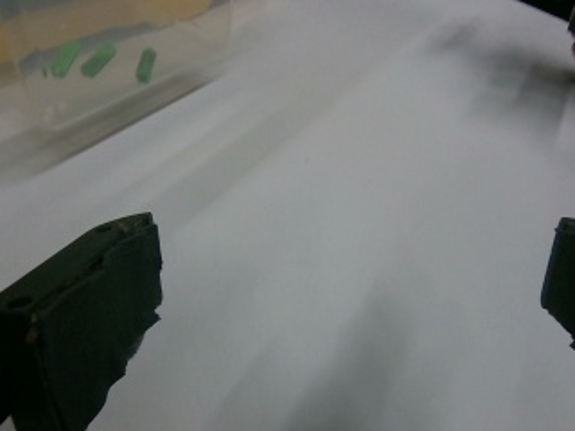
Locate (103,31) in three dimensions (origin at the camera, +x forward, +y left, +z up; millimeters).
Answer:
(153, 70, 70)

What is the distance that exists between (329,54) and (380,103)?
0.063 m

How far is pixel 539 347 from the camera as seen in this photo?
0.165 m

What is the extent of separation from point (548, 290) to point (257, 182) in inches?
5.56

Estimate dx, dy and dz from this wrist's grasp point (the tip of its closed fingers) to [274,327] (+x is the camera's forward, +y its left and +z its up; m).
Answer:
(0.039, 0.023, -0.036)

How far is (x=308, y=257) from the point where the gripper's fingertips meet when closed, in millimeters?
63

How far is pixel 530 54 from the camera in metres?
0.371

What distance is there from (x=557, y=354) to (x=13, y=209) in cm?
23.9

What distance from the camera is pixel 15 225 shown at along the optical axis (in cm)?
16.0

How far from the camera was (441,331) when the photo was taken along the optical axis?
162 millimetres

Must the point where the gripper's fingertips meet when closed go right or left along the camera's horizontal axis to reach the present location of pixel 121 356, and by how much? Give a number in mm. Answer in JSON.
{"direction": "left", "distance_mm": 48}

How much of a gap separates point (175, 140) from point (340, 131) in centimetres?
9.6

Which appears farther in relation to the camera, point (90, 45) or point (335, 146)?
point (335, 146)

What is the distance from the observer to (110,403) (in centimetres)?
12.6

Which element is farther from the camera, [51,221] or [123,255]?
[51,221]

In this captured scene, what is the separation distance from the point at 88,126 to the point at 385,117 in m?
0.175

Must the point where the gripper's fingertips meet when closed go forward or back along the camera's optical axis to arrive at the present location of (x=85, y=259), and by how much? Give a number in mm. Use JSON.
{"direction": "back", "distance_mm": 45}

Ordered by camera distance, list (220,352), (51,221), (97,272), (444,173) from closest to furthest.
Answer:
(97,272)
(220,352)
(51,221)
(444,173)

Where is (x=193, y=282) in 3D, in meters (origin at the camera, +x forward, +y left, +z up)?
(0.158, 0.037, -0.027)

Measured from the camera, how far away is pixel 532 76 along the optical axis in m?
0.340

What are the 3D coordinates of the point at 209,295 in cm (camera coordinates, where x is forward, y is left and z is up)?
(15.5, 3.0, -3.1)

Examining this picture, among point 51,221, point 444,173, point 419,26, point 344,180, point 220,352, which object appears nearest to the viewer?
point 220,352

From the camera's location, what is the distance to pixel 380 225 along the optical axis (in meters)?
0.194

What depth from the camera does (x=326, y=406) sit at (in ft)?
0.445

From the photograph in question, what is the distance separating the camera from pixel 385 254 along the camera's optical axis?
0.601 ft

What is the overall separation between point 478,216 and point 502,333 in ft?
0.229

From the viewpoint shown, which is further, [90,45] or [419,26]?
[419,26]
